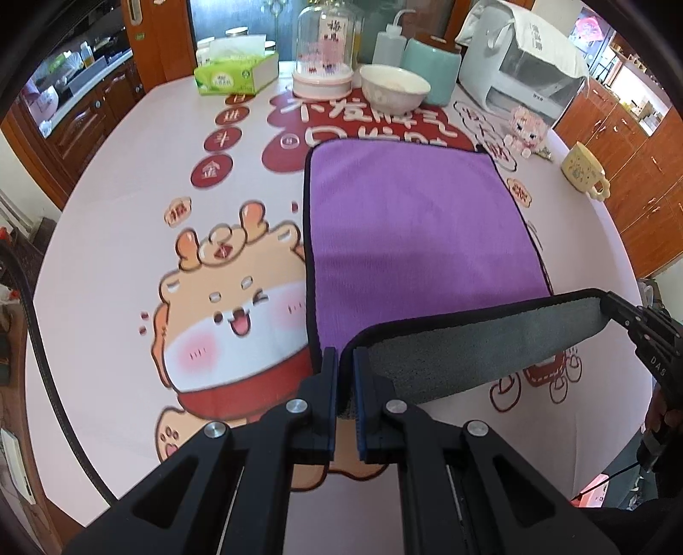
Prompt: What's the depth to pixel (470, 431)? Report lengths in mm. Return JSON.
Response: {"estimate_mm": 60}

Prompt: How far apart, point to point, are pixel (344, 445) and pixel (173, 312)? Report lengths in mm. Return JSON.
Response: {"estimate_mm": 191}

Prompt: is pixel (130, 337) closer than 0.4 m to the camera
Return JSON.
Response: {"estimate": true}

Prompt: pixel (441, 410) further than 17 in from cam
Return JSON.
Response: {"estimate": false}

